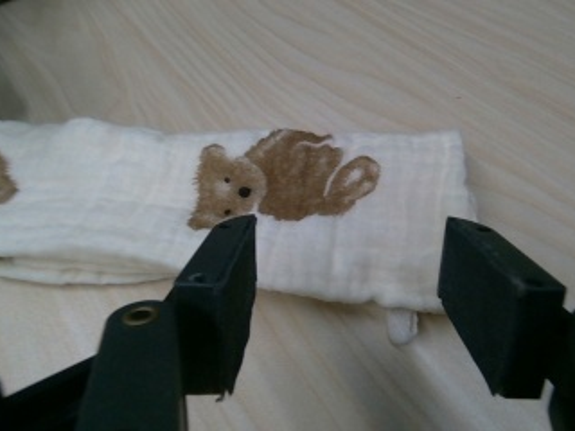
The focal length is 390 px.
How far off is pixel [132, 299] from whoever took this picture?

6.2 inches

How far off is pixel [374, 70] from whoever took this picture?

8.3 inches

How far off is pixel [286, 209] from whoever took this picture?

6.2 inches

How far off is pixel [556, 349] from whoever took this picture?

2.6 inches

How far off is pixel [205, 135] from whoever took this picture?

7.1 inches

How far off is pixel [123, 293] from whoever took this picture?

6.3 inches

